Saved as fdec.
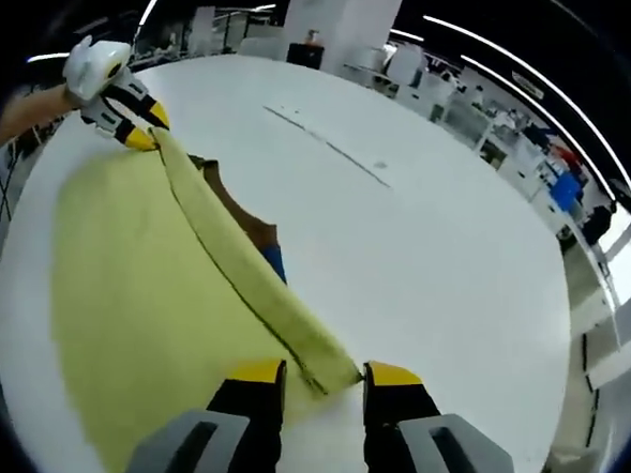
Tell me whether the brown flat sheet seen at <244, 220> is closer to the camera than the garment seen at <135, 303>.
Nope.
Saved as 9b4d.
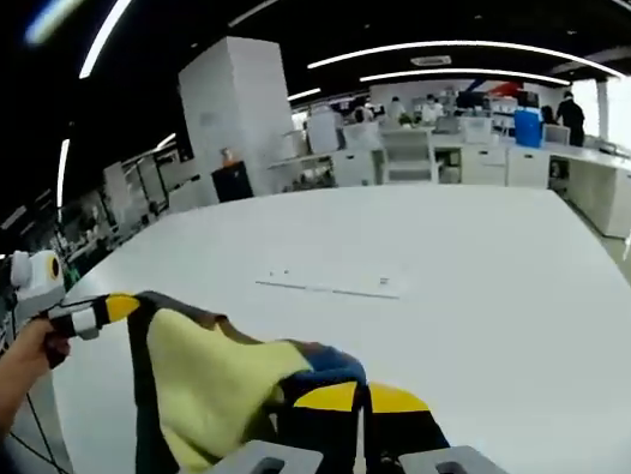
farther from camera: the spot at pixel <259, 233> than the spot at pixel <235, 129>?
Nope.
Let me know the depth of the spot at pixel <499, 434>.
About 135 mm.
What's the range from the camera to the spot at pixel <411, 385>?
About 225 mm.
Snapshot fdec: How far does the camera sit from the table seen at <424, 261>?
About 201 mm.
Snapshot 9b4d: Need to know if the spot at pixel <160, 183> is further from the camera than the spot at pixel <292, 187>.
Yep.
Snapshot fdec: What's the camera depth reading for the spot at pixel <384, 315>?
About 156 mm.
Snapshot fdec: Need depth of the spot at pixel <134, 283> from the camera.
About 120 mm.
